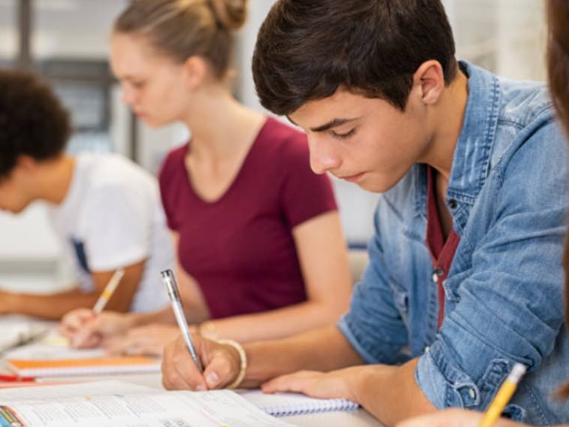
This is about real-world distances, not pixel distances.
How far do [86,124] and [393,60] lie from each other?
481 centimetres

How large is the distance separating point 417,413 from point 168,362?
1.39 ft

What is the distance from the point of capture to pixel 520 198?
1.15 metres

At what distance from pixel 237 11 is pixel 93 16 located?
404 cm

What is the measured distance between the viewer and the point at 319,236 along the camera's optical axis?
77.3 inches

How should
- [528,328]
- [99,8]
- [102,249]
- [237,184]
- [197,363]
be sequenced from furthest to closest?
[99,8] → [102,249] → [237,184] → [197,363] → [528,328]

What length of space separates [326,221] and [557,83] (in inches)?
43.1

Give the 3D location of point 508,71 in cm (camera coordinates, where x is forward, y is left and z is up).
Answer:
(389, -90, 58)

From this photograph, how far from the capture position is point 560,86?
90 centimetres

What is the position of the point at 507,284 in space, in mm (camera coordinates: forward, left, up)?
(1102, -254, -81)

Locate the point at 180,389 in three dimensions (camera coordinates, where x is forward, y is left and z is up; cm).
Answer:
(138, 15, -25)

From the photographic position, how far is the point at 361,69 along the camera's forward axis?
1169 millimetres

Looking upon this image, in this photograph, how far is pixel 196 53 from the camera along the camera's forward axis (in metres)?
2.19

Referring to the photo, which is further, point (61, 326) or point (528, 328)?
point (61, 326)

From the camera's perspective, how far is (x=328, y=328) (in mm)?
1611

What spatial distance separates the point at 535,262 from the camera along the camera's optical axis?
1103mm

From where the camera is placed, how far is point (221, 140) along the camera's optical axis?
2.14 meters

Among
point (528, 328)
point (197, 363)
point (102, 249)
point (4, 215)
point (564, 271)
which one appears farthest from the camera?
point (4, 215)

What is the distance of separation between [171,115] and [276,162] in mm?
309

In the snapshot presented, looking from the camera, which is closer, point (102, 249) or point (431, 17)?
point (431, 17)

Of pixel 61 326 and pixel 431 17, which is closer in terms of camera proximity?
pixel 431 17

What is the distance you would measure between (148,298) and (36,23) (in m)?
3.66

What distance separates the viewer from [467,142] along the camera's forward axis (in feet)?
4.06
